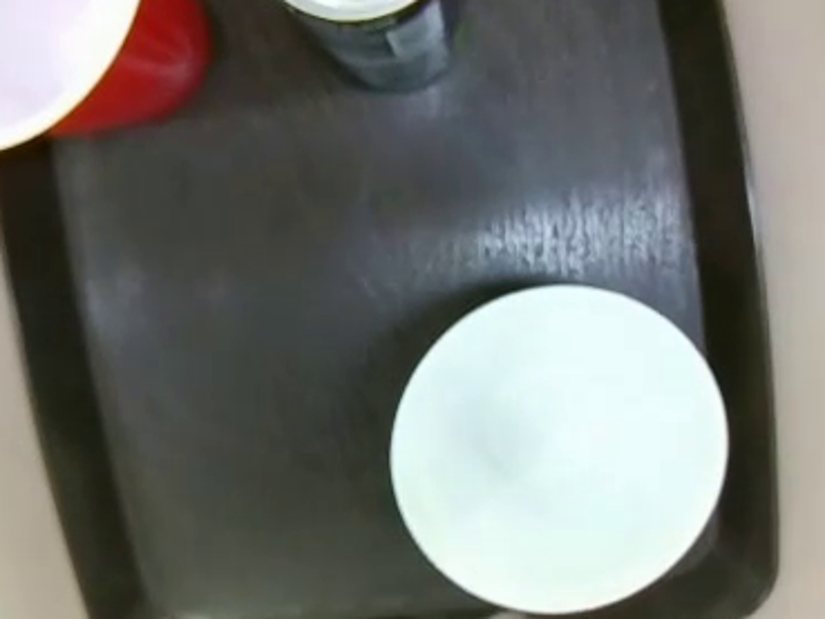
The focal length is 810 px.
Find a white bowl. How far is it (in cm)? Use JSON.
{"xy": [560, 423], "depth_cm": 26.0}
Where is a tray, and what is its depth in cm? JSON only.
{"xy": [238, 271], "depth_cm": 30.3}
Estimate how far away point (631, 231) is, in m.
0.307
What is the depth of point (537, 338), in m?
0.255
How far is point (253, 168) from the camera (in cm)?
29.6
